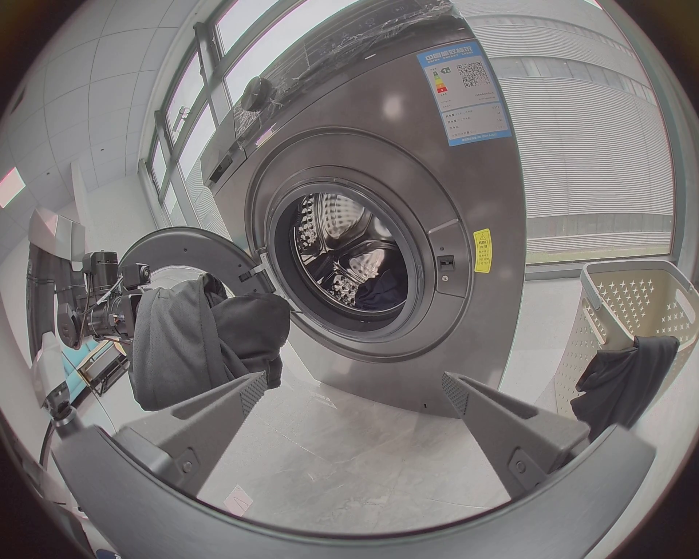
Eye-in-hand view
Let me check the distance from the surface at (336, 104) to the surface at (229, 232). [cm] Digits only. 40.6
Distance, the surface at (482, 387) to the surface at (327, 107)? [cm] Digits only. 30.2
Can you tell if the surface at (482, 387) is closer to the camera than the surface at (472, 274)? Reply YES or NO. YES.
